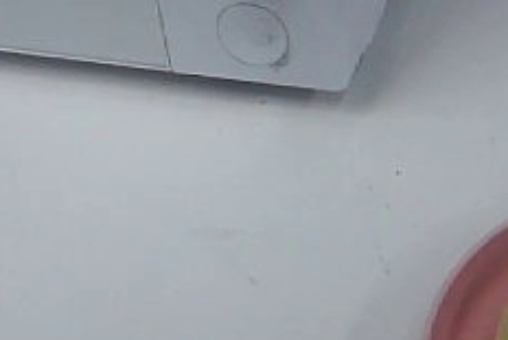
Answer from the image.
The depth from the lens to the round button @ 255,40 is 527 mm.
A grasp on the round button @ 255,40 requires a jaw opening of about 35 mm.
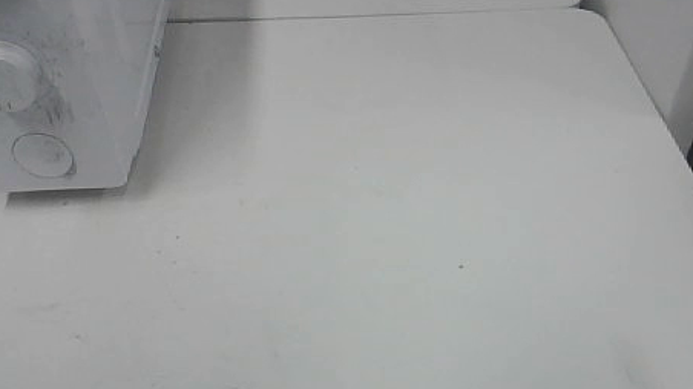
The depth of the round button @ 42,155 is 488 mm.
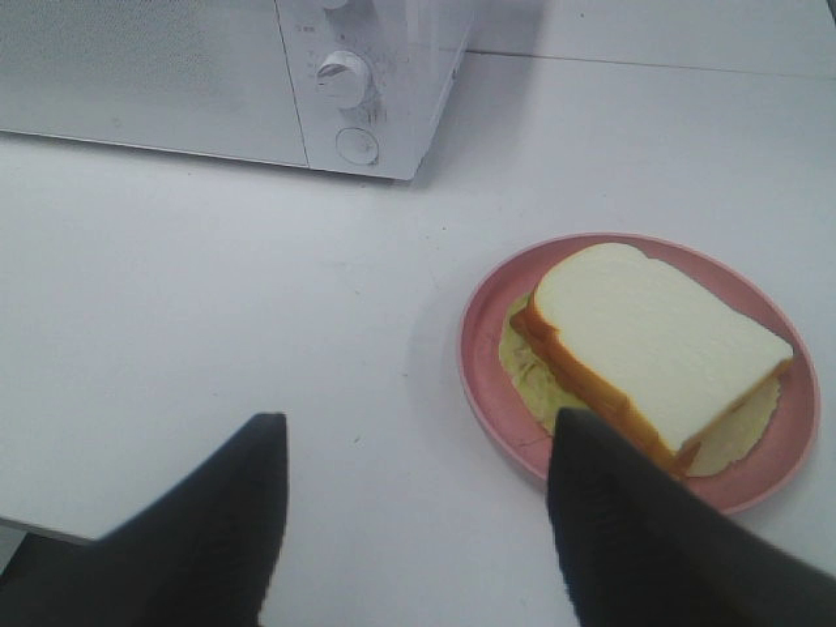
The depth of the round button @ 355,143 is 523 mm.
